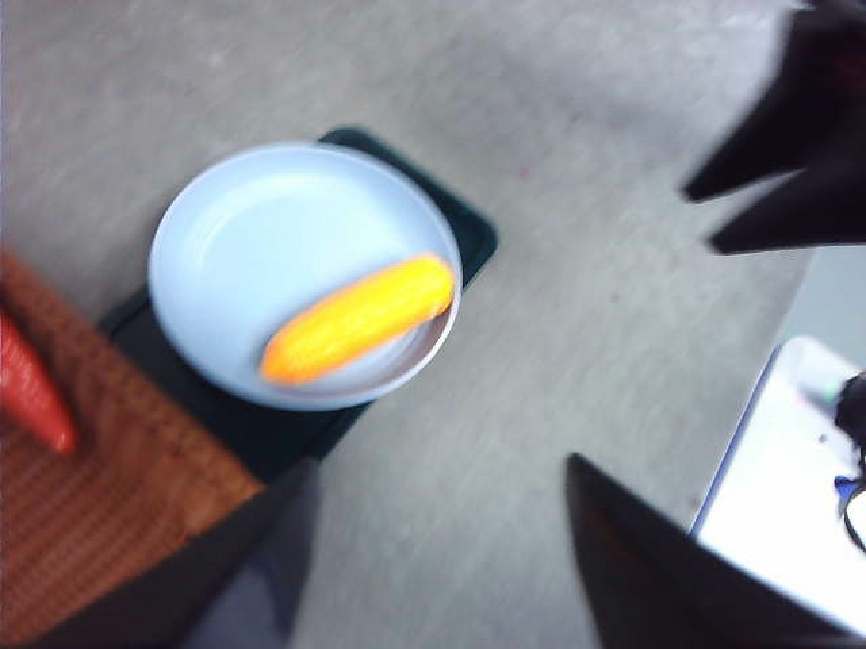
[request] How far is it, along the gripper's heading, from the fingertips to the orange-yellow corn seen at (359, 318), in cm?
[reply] 27.1 cm
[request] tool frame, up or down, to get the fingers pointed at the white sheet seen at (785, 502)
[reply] Down
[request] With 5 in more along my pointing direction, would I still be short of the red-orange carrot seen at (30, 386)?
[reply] Yes
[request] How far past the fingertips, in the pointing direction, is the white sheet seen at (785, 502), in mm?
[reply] 270 mm
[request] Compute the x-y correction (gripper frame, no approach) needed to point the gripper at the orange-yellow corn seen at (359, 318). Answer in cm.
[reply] Left: 5.6 cm, down: 6.5 cm
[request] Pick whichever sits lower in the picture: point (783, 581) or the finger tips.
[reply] Point (783, 581)
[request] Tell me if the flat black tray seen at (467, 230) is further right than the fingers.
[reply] Yes
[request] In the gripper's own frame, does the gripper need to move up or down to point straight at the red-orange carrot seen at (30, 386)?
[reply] Down
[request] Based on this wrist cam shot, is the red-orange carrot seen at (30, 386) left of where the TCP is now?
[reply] Yes
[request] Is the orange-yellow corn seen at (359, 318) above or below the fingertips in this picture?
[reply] Above
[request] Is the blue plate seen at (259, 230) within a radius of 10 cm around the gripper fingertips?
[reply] No
